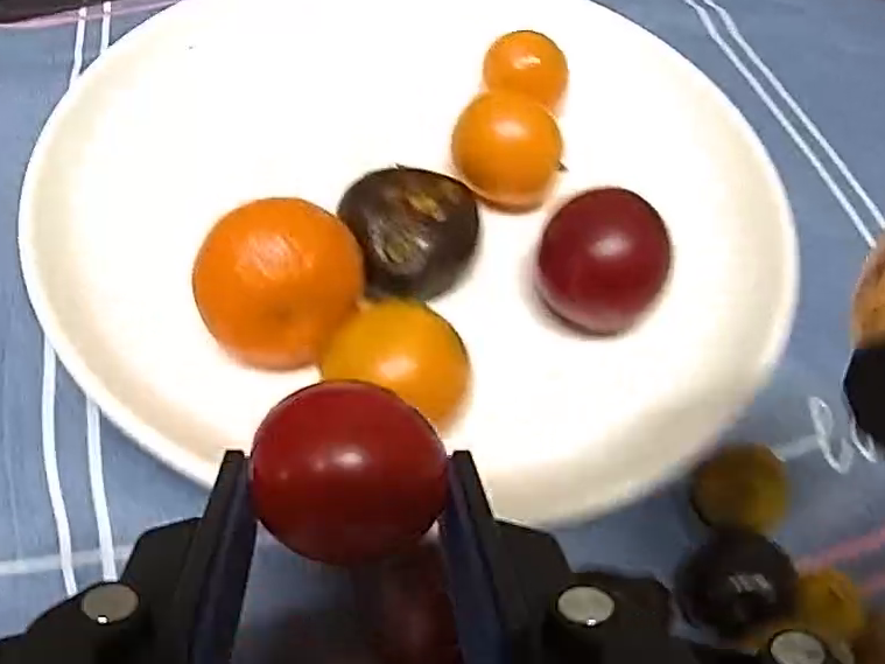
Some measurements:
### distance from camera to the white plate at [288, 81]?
28.1cm

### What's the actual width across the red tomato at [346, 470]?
3.1cm

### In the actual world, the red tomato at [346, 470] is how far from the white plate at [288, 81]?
21.0cm

